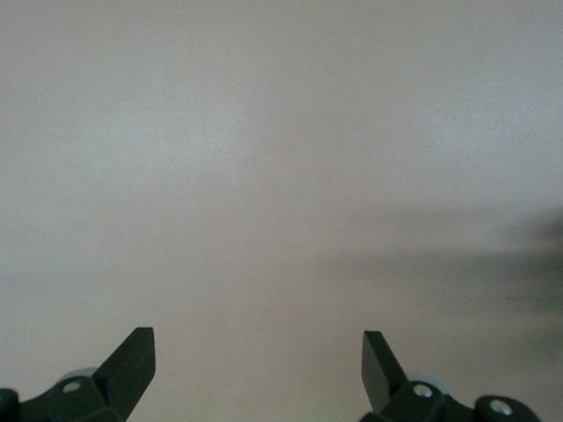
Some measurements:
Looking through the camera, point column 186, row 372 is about 0.644 m away.
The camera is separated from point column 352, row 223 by 0.609 m.
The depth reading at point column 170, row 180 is 0.610 m.
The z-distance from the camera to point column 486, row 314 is 0.616 m.
